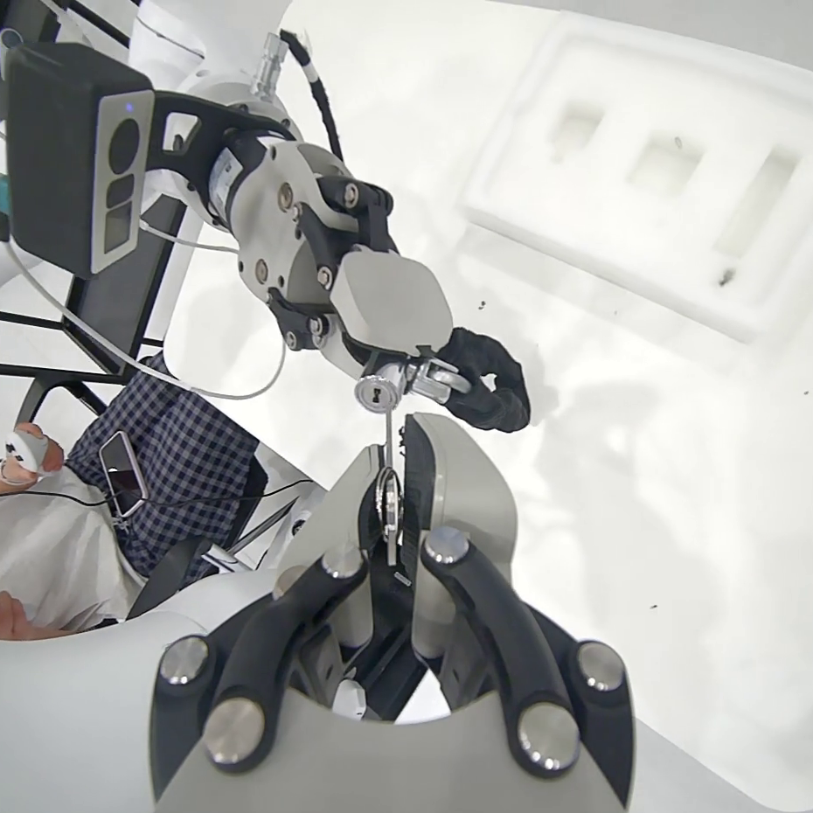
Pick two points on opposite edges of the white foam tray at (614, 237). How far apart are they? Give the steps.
Actual size: about 22.4 cm
Edges: (628, 288), (733, 50)
Apparent size = sqrt((733 - 628)^2 + (288 - 50)^2) = 260 px
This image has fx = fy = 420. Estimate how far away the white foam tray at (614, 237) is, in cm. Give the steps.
Distance = focal length * actual size / apparent size = 420 * 22.4 / 260 = 36.2 cm
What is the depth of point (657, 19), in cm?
42.7
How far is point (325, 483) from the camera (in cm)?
55.1
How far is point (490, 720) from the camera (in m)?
0.06
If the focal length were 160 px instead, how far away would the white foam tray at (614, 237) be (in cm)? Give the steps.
Distance = focal length * actual size / apparent size = 160 * 22.4 / 260 = 13.8 cm
